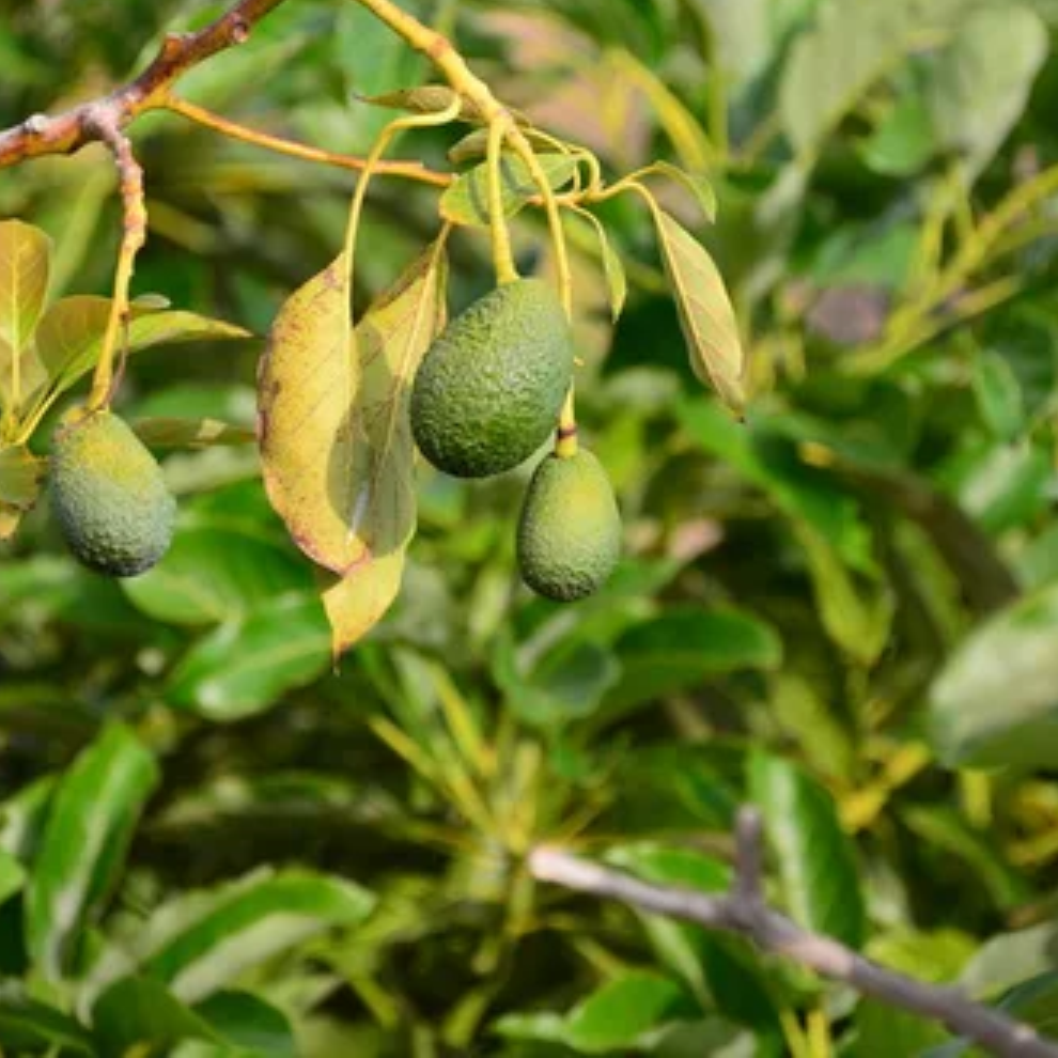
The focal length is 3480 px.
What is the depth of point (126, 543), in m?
1.197
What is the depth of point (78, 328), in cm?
128.5
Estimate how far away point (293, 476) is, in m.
1.192
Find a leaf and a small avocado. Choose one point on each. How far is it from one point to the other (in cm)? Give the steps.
Leaf: at (386, 444), depth ≈ 120.8 cm
Small avocado: at (495, 383), depth ≈ 113.7 cm
Difference in the image plane ≈ 4.4 cm
Depth difference = 120.8 - 113.7 = 7.1 cm
Straight-line distance = √(difference in the image plane² + depth difference²) = √(4.4² + 7.1²) = 8.4 cm
